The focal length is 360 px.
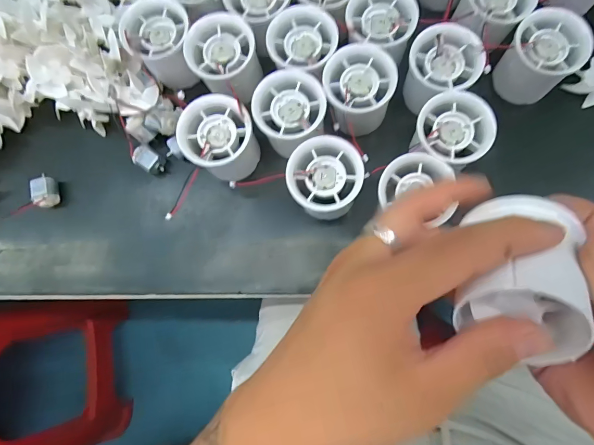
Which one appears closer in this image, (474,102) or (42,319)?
(474,102)

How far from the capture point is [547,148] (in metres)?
0.328

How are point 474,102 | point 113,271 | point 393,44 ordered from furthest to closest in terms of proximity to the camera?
point 113,271 → point 393,44 → point 474,102

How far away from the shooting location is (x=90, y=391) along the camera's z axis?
914 mm

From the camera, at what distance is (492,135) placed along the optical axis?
25.5cm

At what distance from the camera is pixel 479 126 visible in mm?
265

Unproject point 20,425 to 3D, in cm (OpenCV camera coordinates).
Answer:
(-64.4, 47.8, 90.7)

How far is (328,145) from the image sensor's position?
0.272 meters

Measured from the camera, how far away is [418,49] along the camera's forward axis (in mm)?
277

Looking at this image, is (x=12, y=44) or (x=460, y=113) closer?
(x=460, y=113)

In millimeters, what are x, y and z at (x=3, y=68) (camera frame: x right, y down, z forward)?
(-245, -130, 326)

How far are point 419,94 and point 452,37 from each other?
0.156 ft

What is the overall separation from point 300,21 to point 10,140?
282mm

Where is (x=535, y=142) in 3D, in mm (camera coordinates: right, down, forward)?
(236, -79, 336)

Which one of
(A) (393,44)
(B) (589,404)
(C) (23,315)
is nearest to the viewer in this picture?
(B) (589,404)

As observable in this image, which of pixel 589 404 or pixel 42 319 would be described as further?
pixel 42 319

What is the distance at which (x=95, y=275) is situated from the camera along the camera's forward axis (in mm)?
327

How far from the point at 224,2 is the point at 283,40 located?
0.058 meters

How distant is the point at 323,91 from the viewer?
0.278 meters

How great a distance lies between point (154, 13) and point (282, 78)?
127mm

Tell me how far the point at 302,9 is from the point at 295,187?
0.149 metres

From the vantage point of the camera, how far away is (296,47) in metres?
0.296

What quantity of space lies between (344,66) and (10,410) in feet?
3.510
